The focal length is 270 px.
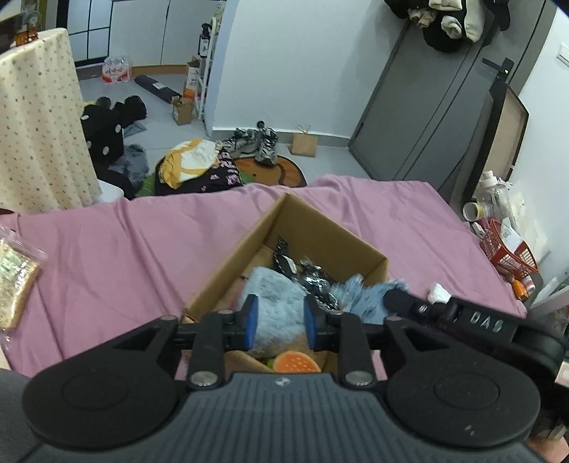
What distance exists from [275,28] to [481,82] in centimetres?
94.4

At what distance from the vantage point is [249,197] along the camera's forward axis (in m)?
0.420

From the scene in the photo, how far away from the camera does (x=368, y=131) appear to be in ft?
4.829

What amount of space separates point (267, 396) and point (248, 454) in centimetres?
1.7

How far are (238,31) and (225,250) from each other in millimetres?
1046

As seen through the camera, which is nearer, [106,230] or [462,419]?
[462,419]

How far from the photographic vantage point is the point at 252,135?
1235mm

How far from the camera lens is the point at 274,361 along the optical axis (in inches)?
9.36

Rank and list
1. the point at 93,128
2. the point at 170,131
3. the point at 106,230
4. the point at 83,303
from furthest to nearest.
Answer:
the point at 170,131, the point at 93,128, the point at 106,230, the point at 83,303

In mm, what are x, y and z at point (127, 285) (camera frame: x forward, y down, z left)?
(279, 60, 187)

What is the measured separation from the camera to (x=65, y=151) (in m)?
0.405

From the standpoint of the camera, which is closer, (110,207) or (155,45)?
(110,207)

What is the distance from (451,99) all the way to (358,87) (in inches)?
22.01

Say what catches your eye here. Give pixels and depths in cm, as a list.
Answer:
- crinkly black bag [313, 281]: 30.3 cm
- pale blue fluffy ball [274, 296]: 25.1 cm
- box [322, 228]: 31.7 cm
- burger toy [297, 363]: 23.9 cm

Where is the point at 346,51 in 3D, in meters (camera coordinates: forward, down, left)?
(1.087, -0.956, -0.334)

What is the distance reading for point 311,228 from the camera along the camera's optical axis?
1.059 feet

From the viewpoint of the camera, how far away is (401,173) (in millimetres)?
1300

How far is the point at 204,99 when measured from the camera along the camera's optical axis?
1.307m
